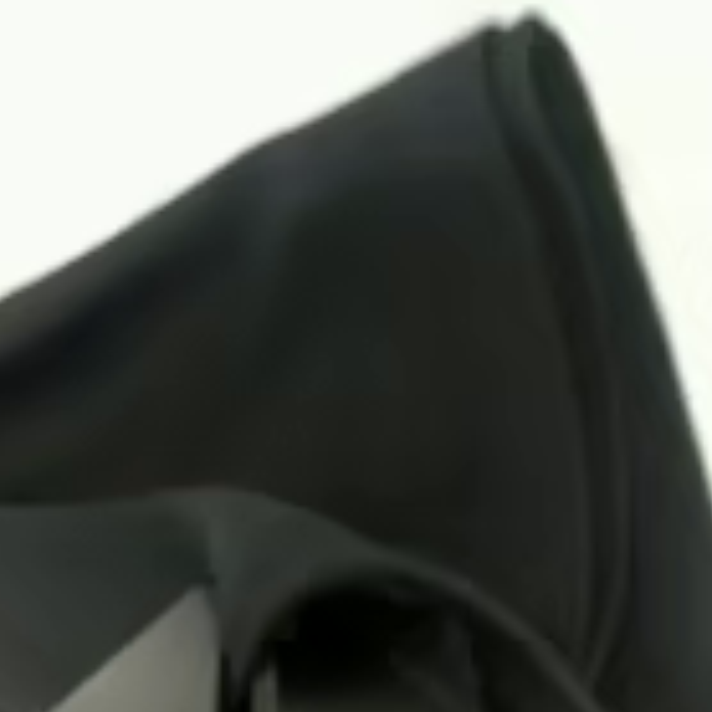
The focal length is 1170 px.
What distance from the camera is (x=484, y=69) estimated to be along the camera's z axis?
0.214 meters

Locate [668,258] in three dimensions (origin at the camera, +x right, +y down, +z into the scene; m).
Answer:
(0.052, -0.016, 0.203)

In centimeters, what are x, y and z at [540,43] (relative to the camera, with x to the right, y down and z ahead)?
(3.2, -5.4, 20.9)

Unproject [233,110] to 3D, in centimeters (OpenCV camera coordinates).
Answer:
(-2.7, -5.3, 25.3)

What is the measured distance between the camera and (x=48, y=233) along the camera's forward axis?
298 millimetres

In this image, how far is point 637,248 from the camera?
0.206m

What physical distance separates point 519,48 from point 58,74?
0.415ft

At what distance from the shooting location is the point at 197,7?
253 mm

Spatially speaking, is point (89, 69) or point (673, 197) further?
point (89, 69)

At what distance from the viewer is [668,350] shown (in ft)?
0.675

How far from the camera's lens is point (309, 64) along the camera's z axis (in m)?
0.238

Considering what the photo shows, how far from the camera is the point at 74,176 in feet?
0.946

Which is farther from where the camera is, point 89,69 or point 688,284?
point 89,69

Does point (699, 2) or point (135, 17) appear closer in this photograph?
point (699, 2)

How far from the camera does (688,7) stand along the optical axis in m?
0.193

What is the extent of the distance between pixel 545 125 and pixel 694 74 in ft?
0.085

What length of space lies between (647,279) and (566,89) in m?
0.035

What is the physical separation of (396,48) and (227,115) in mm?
45

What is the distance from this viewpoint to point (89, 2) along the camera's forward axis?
0.272 meters
